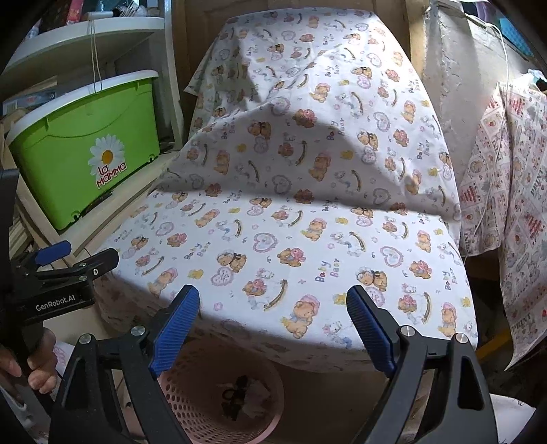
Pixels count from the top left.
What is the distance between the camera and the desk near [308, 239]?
27.1 centimetres
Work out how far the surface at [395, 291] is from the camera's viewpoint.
19.6 centimetres
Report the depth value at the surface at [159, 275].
23.2 centimetres
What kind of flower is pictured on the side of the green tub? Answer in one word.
Daisy
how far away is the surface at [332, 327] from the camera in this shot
17.5 centimetres
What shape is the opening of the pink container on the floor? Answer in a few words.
Round
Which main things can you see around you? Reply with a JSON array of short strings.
["patterned cloth", "green tub", "pink basket", "shelf", "black gripper fingers", "hand"]
